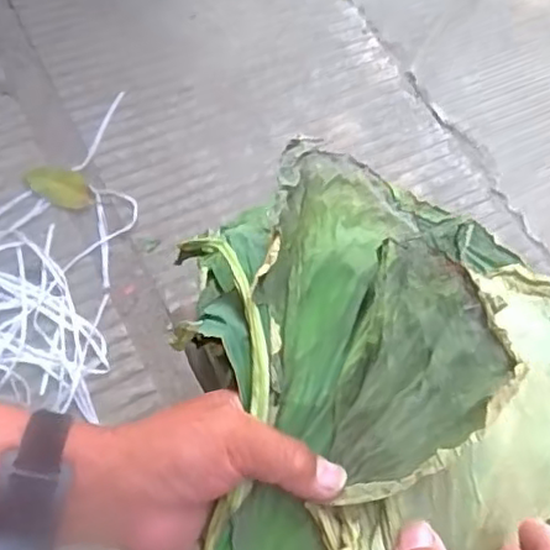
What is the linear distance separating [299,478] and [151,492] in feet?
0.248

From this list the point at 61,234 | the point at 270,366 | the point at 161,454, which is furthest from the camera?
the point at 61,234

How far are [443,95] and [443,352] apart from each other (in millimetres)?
871

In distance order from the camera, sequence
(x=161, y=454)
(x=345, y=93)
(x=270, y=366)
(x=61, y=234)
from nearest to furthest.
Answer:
1. (x=161, y=454)
2. (x=270, y=366)
3. (x=61, y=234)
4. (x=345, y=93)

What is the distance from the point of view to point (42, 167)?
3.231 ft

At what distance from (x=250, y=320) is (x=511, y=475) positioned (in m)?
0.169

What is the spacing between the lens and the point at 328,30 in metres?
1.181

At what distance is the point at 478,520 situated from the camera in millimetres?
388

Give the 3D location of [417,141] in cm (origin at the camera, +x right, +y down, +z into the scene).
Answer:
(22.2, -21.0, 110.2)

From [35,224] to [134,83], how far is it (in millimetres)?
289

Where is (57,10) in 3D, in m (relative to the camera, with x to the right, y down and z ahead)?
(-0.367, -0.447, 1.129)

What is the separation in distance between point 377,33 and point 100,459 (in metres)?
1.003

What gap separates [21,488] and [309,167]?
273mm

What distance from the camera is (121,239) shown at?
964 mm

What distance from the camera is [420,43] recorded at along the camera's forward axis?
1183 mm

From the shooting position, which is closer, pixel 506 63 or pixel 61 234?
pixel 61 234

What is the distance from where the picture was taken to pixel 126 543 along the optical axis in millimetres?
353

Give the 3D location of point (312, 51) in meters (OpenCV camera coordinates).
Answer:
(0.062, -0.377, 1.160)

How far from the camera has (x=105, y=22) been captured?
3.742ft

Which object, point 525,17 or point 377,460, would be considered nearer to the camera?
point 377,460

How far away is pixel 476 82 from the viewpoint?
3.838 feet

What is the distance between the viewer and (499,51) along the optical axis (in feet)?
3.956
